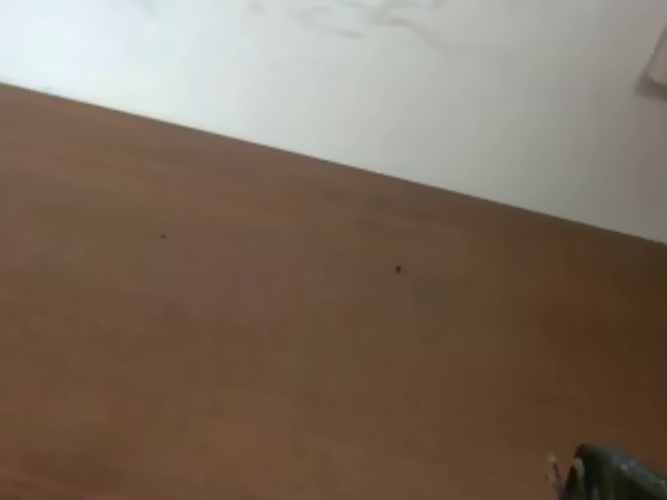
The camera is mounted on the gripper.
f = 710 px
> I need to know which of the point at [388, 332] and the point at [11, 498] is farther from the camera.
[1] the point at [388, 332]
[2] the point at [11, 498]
[1]
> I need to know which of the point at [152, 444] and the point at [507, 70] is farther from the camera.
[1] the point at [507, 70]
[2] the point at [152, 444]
[1]
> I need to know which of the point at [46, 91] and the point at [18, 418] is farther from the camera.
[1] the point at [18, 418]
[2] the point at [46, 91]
[2]
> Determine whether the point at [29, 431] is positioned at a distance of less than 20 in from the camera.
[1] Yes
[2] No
[1]
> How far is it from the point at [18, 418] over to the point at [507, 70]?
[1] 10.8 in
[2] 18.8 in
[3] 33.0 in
[2]
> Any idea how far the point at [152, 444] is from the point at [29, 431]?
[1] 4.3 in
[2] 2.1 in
[2]
